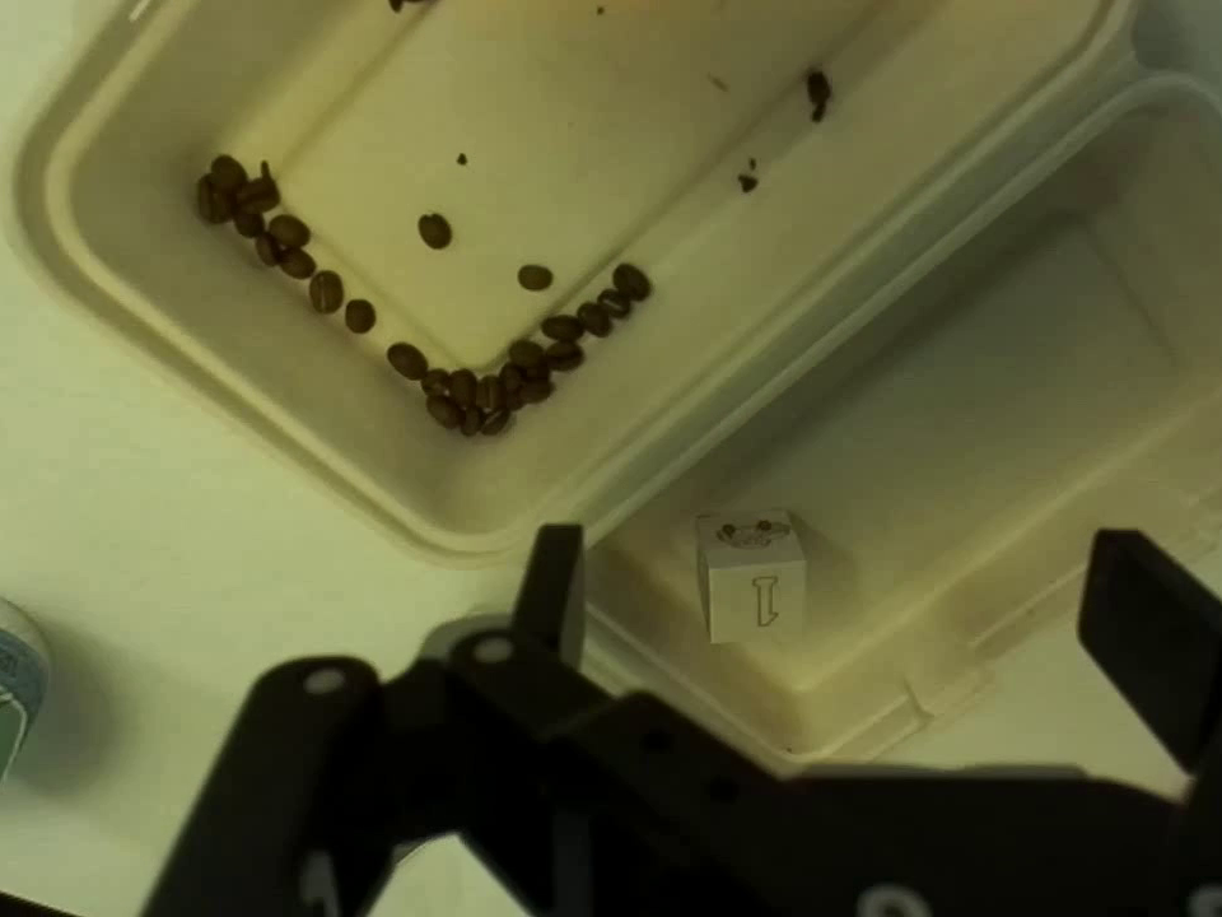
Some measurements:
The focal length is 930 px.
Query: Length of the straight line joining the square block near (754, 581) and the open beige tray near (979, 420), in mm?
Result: 91 mm
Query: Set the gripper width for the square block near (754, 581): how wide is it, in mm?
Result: About 33 mm.
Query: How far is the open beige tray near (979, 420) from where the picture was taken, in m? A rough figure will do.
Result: It's about 0.30 m away.
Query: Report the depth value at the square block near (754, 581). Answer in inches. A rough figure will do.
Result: Somewhere near 11 in.
